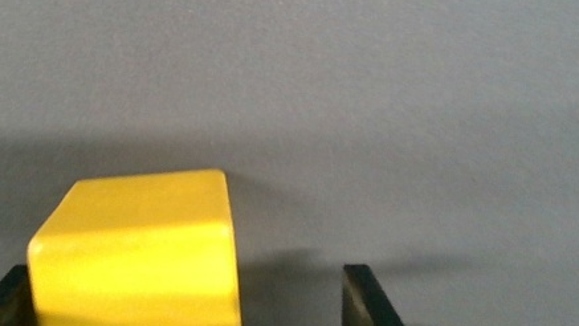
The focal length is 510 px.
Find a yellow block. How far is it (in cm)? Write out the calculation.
Position in the image: (134, 277)
Edges: (35, 302), (236, 285)
Span in pixels = sqrt((236 - 35)^2 + (302 - 285)^2) = 202 px
True span ≈ 4.7 cm
Distance from the camera = focal length * true span / span in pixels = 510 * 4.7 / 202 = 11.9 cm
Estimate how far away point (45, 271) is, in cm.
11.7
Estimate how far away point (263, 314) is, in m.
0.18
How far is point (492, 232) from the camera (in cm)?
18.1
